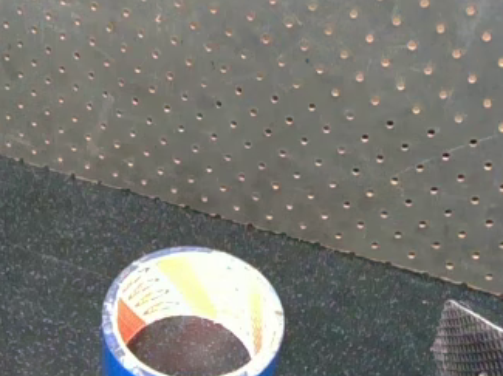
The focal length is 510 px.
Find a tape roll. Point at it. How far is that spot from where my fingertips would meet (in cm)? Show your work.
Where the fingertips would meet: at (206, 312), depth ≈ 9.9 cm
Tape roll: at (181, 282), depth ≈ 29.1 cm
Forward = object depth - fingertip depth = 29.1 - 9.9 = 19.2 cm
Right of the fingertips ≈ -1.3 cm
Down from the fingertips ≈ 4.2 cm
Straight-line distance = sqrt(forward^2 + right^2 + down^2) = sqrt(19.2^2 + (-1.3)^2 + 4.2^2) = 19.7 cm
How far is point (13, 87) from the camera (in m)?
0.423
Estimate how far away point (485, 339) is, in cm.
8.3
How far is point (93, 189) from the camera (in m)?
0.421
